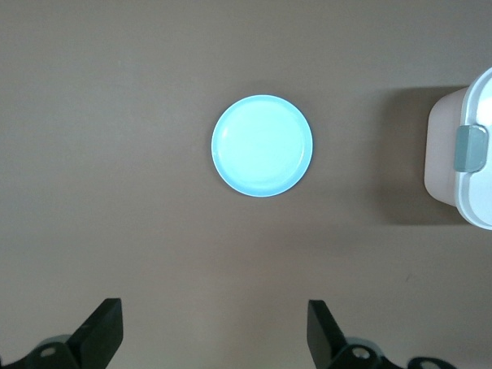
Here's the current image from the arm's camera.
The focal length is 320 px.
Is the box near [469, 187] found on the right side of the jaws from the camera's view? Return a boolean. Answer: True
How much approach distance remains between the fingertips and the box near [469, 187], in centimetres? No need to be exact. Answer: 28
